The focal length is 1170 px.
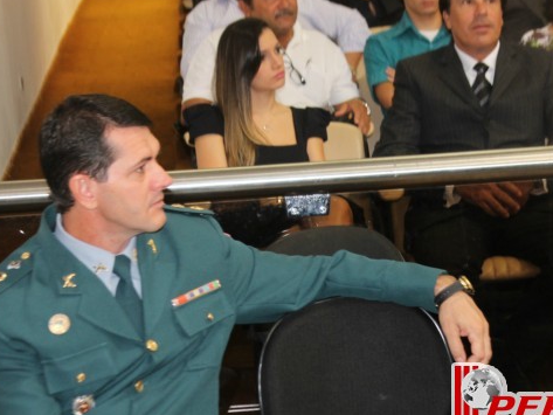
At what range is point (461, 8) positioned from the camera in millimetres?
4192

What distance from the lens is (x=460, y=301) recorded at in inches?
89.2

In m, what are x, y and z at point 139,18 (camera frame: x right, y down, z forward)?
(-1.10, -1.52, 9.36)

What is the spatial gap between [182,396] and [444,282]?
1.84ft

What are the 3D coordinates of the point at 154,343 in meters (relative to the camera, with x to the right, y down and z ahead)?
(-0.23, 0.26, 2.22)

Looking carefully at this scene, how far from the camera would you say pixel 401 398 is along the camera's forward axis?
89.9 inches

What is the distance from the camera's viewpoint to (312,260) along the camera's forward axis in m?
2.35

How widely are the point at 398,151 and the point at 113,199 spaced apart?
5.81ft

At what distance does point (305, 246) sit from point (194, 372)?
0.43 m

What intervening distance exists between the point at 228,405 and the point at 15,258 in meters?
0.80

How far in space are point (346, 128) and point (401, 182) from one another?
4.72 feet

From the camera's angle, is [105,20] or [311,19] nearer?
[311,19]

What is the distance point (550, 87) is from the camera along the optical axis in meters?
3.93

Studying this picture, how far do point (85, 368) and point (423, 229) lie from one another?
102cm

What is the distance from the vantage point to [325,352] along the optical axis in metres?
2.27

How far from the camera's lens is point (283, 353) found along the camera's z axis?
225 cm

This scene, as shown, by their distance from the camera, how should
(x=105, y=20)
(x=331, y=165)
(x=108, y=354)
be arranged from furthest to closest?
(x=105, y=20)
(x=331, y=165)
(x=108, y=354)

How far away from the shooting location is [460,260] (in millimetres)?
2902

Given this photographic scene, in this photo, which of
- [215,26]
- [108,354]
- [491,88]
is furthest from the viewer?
[215,26]

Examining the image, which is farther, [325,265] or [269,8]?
[269,8]

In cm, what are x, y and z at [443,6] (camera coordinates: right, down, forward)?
(61, -73, 427)

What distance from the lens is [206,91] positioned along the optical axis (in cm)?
406

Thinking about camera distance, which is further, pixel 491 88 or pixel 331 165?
pixel 491 88
